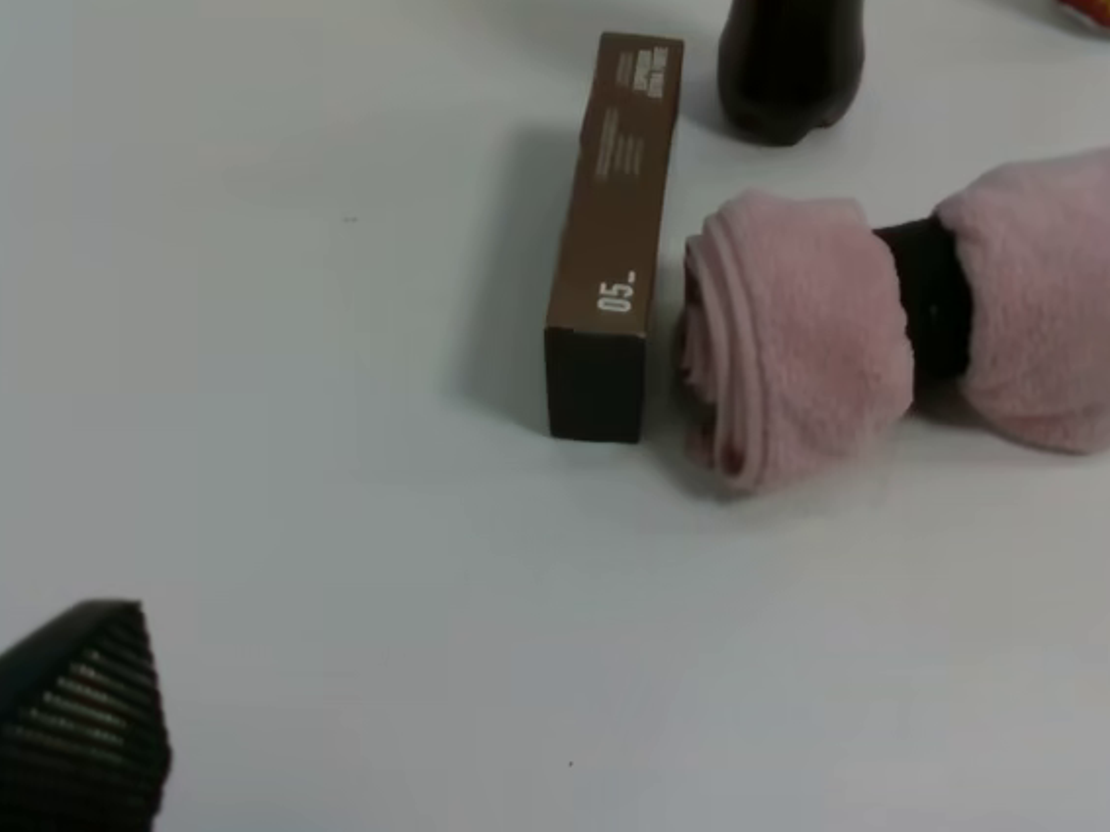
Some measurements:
If the robot picked up the brown carton at pixel (605, 269), it would carry it to the cola bottle at pixel (793, 40) by moving it to the right in the frame.
Along the image's vertical axis, the brown carton at pixel (605, 269) is displaced from the cola bottle at pixel (793, 40) in this direction: down.
